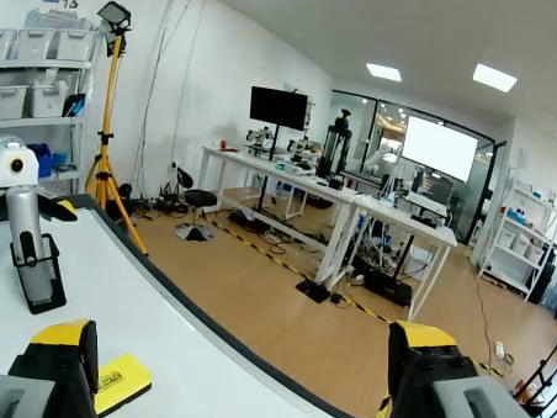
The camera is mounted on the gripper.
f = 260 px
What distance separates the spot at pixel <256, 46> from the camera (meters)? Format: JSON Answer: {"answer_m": 3.29}
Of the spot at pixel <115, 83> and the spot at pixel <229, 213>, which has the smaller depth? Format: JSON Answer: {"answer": "spot at pixel <115, 83>"}
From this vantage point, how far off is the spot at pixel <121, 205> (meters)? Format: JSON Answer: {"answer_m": 1.63}
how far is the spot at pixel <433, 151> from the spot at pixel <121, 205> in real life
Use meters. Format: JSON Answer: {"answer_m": 2.40}
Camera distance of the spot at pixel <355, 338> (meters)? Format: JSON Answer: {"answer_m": 1.48}
